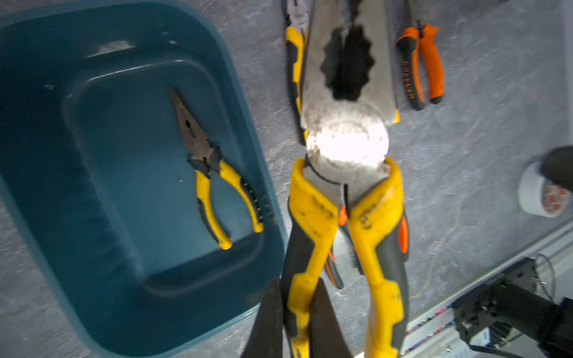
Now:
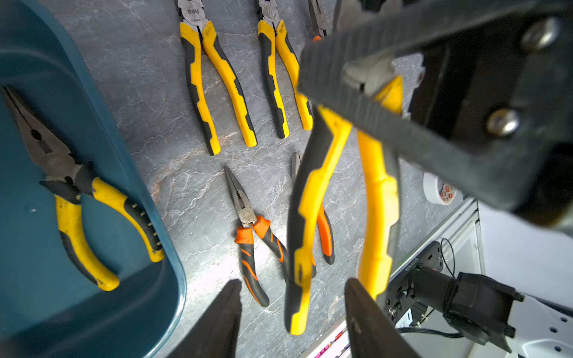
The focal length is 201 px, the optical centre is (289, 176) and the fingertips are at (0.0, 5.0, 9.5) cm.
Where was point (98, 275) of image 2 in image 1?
[219, 236]
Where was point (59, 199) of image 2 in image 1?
[199, 174]
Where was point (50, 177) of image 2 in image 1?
[194, 157]
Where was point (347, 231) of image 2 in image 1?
[423, 231]
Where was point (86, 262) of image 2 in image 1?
[213, 224]
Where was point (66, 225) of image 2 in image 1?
[202, 194]
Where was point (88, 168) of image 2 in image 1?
[217, 151]
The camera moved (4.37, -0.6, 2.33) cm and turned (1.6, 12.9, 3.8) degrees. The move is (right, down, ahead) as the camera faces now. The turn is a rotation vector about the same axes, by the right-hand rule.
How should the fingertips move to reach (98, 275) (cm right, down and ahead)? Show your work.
Match in image 1: (219, 236)
Lens distortion: small
Corrected for the turn = (219, 236) rotated by (-1.6, -12.9, -3.8) degrees = (167, 256)
Shift in x = 167 − 98 = 69 px
Pixels from centre = 167 − 289 = -122 px
Depth = (focal length × move right − pixels from centre × move ahead) ÷ shift = (201 × 4.37 − (-122) × 2.33) ÷ 69 = (878.37 − (-284.26)) ÷ 69 = 1162.63 ÷ 69 = 16.8 cm
Right of the camera ≈ -16.0 cm
Down from the camera ≈ 7.8 cm
From the fingertips = (right, down, depth) − fingertips = (-16.0, 7.8, 16.8) − (0.0, 5.0, 9.5) = (-16.0, 2.8, 7.3) cm
Is that point where the fingertips would close? no
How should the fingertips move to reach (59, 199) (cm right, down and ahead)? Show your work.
Match in image 1: (199, 174)
Lens distortion: small
Corrected for the turn = (199, 174) rotated by (-1.6, -12.9, -3.8) degrees = (138, 188)
Shift in x = 138 − 59 = 79 px
Pixels from centre = 138 − 289 = -151 px
Depth = (focal length × move right − pixels from centre × move ahead) ÷ shift = (201 × 4.37 − (-151) × 2.33) ÷ 79 = (878.37 − (-351.83)) ÷ 79 = 1230.2 ÷ 79 = 15.6 cm
Right of the camera = (x − centre x) × depth ÷ focal length = (59 − 289) × 15.6 ÷ 201 = -17.9 cm
Down from the camera = (y − centre y) × depth ÷ focal length = (199 − 176) × 15.6 ÷ 201 = 1.8 cm
From the fingertips = (right, down, depth) − fingertips = (-17.9, 1.8, 15.6) − (0.0, 5.0, 9.5) = (-17.9, -3.2, 6.1) cm
Is that point where the fingertips would close? no
